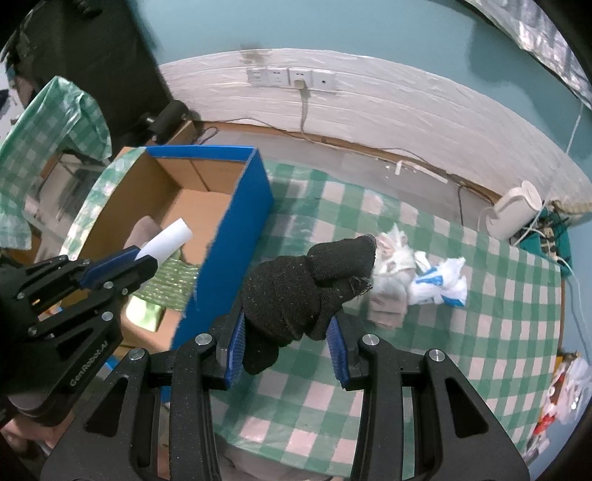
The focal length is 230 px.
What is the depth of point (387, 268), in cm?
25.4
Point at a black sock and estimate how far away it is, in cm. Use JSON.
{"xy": [303, 285], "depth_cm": 10.1}
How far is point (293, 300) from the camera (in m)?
0.097
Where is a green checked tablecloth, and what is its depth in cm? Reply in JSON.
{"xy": [425, 327], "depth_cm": 25.9}
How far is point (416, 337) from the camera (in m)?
0.255
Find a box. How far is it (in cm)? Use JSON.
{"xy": [236, 207], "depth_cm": 24.3}
